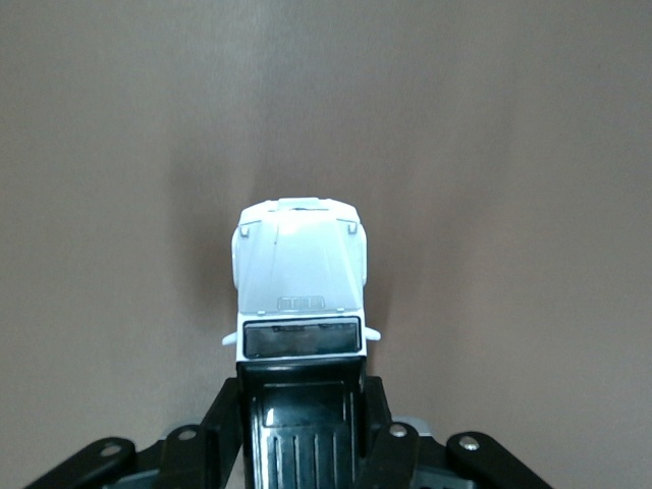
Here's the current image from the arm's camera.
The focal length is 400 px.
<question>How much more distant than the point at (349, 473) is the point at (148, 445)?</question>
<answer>Just about 1.6 inches.</answer>
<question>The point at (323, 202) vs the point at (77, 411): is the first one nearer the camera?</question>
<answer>yes</answer>
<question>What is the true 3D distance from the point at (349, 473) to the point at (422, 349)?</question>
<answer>It's about 2.7 inches.</answer>
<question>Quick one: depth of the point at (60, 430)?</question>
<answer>It's 6.8 inches away.</answer>
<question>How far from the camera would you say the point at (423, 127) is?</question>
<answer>That's 6.7 inches.</answer>
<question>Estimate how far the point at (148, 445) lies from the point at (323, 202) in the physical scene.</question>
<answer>Straight line: 5.4 inches.</answer>
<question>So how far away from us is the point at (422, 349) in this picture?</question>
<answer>Somewhere near 7.3 inches.</answer>
